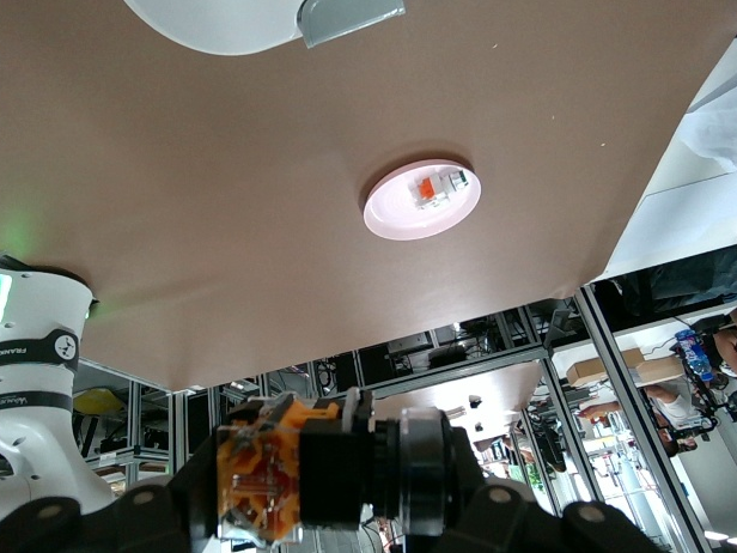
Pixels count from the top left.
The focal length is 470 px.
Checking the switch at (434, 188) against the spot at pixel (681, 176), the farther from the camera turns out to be the spot at pixel (681, 176).
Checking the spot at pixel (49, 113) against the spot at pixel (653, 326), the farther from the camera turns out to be the spot at pixel (653, 326).
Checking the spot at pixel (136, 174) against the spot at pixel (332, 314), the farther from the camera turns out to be the spot at pixel (332, 314).
